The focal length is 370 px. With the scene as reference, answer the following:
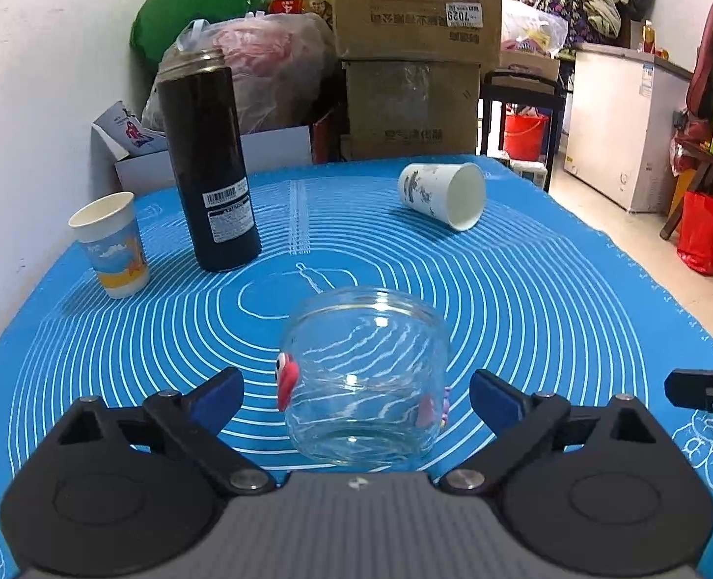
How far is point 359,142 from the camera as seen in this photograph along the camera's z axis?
641 mm

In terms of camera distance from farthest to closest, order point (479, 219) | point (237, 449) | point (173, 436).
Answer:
point (479, 219) > point (237, 449) > point (173, 436)

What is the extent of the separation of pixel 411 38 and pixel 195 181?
15.83 inches

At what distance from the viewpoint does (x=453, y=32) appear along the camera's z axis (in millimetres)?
449

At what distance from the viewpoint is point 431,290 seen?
0.291 metres

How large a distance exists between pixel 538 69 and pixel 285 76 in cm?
52.0

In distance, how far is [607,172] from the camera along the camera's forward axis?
63.23 inches

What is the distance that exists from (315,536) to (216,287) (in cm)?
29.1

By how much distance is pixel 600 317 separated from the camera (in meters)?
0.249

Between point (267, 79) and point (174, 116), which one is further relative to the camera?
point (267, 79)

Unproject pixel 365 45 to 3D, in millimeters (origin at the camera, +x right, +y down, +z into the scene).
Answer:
(13, -365, 464)

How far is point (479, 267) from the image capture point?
31.4cm

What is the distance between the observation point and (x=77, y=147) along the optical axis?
1.456ft

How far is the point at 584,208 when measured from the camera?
154.9cm

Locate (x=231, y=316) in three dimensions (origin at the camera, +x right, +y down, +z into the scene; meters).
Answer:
(-0.099, 0.021, 0.278)

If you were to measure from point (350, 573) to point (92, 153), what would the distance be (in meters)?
0.706

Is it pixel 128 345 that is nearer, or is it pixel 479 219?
pixel 128 345

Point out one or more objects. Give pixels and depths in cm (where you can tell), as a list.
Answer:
- black flask [208, 166]: 27.9 cm
- white paper cup [444, 195]: 34.1 cm
- clear glass jar [365, 382]
- blue mat [530, 308]: 26.5 cm
